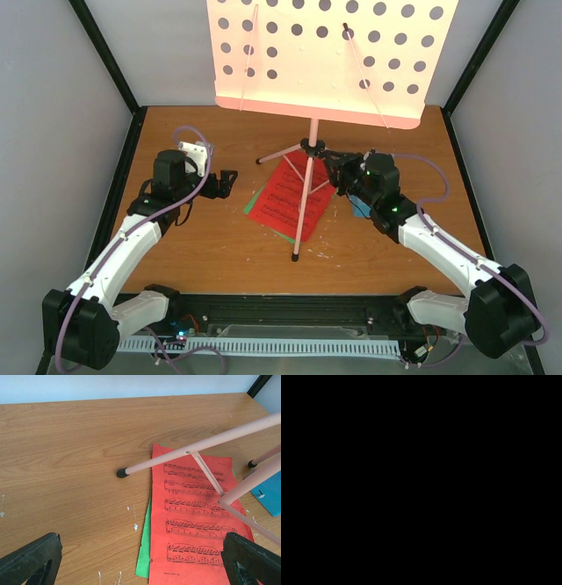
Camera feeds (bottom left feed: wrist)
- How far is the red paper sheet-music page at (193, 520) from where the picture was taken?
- The red paper sheet-music page at (193, 520) has a depth from the camera of 339 mm.
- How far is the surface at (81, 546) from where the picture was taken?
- The surface at (81, 546) has a depth from the camera of 274 mm.
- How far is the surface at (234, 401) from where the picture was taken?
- The surface at (234, 401) has a depth from the camera of 659 mm.
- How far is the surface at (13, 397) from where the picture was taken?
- The surface at (13, 397) has a depth from the camera of 407 mm.
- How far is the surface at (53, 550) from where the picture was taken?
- The surface at (53, 550) has a depth from the camera of 87 mm.
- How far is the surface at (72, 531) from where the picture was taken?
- The surface at (72, 531) has a depth from the camera of 282 mm.
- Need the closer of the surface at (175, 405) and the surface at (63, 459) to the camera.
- Comparing the surface at (175, 405) and the surface at (63, 459), the smaller distance from the camera belongs to the surface at (63, 459).
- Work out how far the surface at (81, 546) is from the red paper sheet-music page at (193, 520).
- The estimated distance from the red paper sheet-music page at (193, 520) to the surface at (81, 546) is 211 mm.
